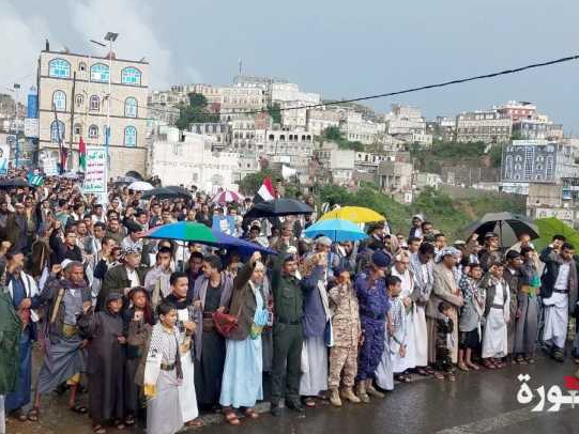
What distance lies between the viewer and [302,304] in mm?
6289

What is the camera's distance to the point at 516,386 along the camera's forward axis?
745 cm

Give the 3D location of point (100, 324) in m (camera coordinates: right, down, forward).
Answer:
(-1.70, 0.97, 5.59)

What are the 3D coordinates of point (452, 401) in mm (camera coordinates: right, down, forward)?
(1806, 2050, 6788)

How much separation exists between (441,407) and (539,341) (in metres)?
3.37

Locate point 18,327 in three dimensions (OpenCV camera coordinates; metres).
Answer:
(-2.31, 0.95, 5.32)

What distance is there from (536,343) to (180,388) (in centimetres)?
590

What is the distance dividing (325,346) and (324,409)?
0.65 metres

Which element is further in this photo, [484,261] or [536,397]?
[484,261]

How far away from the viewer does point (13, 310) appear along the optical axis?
17.4 ft

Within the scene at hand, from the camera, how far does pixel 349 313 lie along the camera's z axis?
6490 millimetres

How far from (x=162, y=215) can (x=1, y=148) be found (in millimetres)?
6974

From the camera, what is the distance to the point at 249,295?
19.8 feet

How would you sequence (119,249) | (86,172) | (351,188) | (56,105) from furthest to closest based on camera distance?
1. (351,188)
2. (56,105)
3. (86,172)
4. (119,249)

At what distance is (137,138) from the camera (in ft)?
162

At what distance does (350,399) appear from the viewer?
21.6ft

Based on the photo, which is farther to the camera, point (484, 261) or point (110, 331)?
point (484, 261)

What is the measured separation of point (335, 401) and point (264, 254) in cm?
173

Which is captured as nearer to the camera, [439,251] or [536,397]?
[536,397]

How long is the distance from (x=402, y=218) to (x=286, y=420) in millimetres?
58733

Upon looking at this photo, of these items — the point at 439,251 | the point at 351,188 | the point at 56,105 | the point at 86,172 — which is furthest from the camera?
the point at 351,188

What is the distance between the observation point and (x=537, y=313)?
8538 mm

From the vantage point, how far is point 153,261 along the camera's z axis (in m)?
8.19
